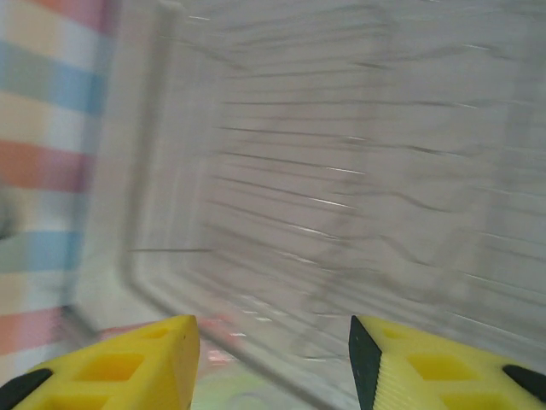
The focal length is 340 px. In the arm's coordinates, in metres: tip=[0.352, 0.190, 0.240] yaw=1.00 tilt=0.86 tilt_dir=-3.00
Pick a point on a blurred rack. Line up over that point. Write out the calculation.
Blurred rack: at (341, 171)
Spot straight below the gripper: (444, 281)
Offset right in the image ≈ -0.083 m
Offset up in the image ≈ 0.105 m
Image right, in the arm's axes = (cos(yaw), sin(yaw)) = (cos(1.00), sin(1.00)) = (0.540, 0.841)
Image up, in the arm's axes = (-sin(yaw), cos(yaw)) = (-0.841, 0.540)
Move = offset right × image right + offset up × image up = -0.083 × (0.540, 0.841) + 0.105 × (-0.841, 0.540) = (-0.133, -0.013) m
New position = tip + move = (0.352, 0.190) + (-0.133, -0.013) = (0.219, 0.177) m
Distance to move = √((-0.133)² + (-0.013)²) = 0.134 m
Lined up already (within 0.02 m)? 0.134 ≥ 0.02, so no
